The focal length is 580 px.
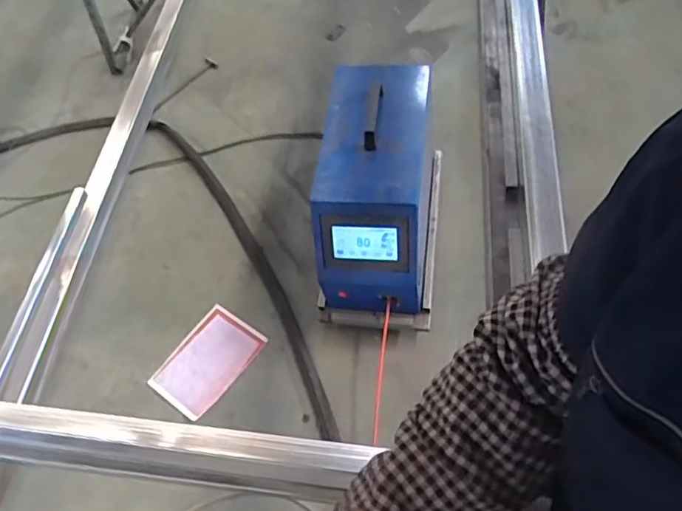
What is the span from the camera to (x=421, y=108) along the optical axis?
1686 millimetres

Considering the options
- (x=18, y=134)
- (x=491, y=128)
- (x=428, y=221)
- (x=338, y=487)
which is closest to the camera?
(x=338, y=487)

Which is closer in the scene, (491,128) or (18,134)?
(491,128)

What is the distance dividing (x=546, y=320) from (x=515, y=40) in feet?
1.967

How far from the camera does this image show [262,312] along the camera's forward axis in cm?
162.8

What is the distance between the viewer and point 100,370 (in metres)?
1.574

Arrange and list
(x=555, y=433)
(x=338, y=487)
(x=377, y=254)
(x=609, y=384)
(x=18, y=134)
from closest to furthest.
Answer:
(x=609, y=384), (x=555, y=433), (x=338, y=487), (x=377, y=254), (x=18, y=134)

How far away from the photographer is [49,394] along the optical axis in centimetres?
147.4

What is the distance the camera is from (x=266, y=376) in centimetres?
154.8

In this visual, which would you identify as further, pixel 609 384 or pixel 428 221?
pixel 428 221

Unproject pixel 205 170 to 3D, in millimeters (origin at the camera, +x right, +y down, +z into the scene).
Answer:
(-459, -288, 1943)

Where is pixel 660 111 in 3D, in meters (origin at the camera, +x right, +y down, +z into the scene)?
(0.969, -0.437, 1.741)

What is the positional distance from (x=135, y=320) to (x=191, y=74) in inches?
41.74

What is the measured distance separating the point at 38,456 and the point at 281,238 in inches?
47.83

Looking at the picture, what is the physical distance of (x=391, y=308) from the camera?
4.794 ft

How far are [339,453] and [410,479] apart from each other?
0.125 metres

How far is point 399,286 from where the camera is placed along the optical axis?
1.414 meters

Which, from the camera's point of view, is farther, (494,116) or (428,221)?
(428,221)

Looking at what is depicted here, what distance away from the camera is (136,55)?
2335 mm

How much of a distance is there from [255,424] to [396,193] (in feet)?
2.346

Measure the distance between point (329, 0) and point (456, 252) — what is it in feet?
3.937

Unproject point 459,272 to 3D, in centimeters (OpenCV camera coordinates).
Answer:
(33.2, 4.6, 160.4)

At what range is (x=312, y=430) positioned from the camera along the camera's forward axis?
151.2 centimetres
